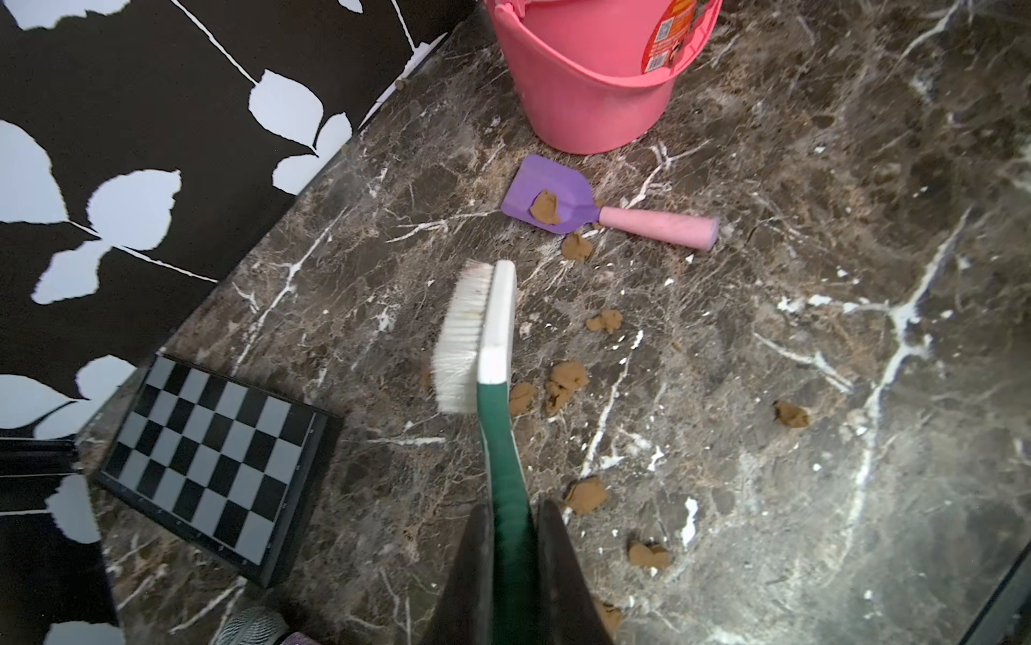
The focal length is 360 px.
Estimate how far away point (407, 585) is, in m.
0.307
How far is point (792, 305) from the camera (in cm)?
29.3
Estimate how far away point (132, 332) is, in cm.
48.0
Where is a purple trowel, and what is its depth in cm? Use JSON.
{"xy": [692, 231], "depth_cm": 30.6}
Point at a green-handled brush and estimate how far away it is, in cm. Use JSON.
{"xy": [474, 345], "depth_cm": 13.0}
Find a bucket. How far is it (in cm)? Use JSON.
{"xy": [596, 57], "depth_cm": 27.2}
